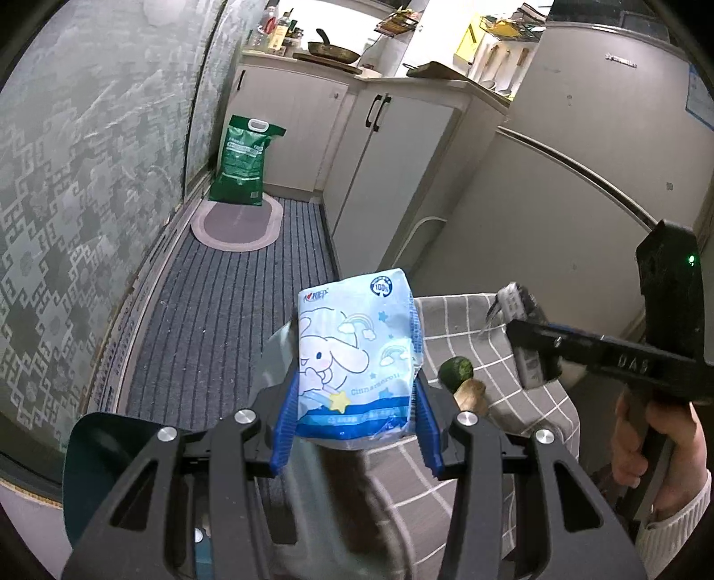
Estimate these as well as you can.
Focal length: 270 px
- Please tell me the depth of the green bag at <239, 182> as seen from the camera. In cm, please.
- roughly 109.8 cm
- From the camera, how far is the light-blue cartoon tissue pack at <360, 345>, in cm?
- roughly 11.0 cm
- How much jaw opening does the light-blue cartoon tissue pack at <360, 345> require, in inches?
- roughly 2.0 in
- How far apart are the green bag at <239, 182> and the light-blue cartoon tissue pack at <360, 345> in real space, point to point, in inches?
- roughly 48.9 in
